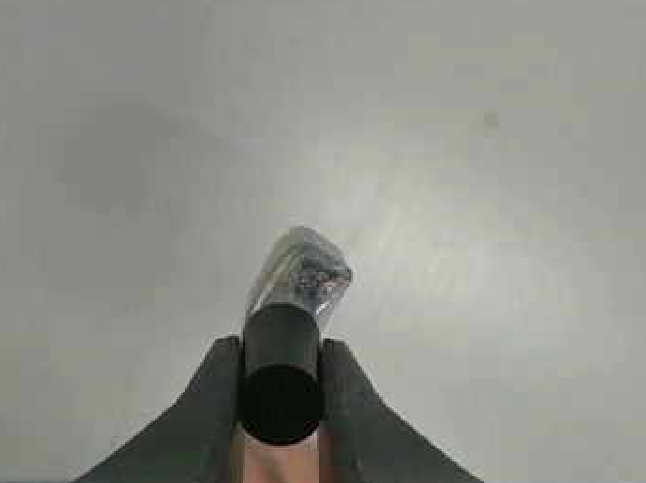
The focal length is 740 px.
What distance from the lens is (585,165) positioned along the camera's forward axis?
0.292 meters

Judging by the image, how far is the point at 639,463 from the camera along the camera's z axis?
31.7cm

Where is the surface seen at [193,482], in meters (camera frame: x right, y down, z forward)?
(-0.014, 0.026, 0.077)

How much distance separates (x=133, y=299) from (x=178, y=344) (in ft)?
0.082

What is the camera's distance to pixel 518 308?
0.982 ft

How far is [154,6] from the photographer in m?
0.266

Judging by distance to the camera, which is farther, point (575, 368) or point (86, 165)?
point (575, 368)

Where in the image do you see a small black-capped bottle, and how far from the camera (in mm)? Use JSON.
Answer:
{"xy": [282, 368], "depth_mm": 118}

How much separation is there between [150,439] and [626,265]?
25.5 centimetres

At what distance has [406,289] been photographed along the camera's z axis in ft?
0.963

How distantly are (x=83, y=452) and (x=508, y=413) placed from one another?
0.581ft

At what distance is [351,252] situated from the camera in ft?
0.948

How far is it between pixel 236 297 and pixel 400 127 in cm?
9.1

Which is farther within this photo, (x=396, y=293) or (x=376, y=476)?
(x=396, y=293)

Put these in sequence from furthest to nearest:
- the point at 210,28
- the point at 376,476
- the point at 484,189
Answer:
the point at 484,189
the point at 210,28
the point at 376,476

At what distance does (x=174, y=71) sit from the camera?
0.887ft

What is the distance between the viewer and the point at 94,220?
0.909ft

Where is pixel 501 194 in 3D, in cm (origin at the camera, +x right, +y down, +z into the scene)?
(6.9, -1.8, 29.0)
